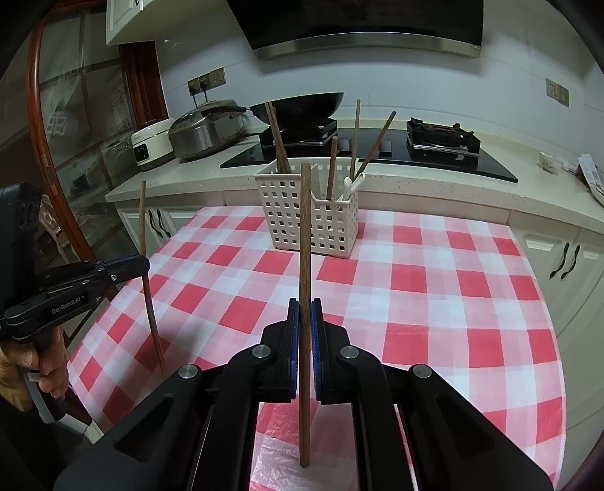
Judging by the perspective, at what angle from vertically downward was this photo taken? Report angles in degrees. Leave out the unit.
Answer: 54
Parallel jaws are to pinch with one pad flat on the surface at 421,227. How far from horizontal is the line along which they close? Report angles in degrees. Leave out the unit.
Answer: 90
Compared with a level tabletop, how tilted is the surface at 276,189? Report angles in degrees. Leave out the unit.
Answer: 88
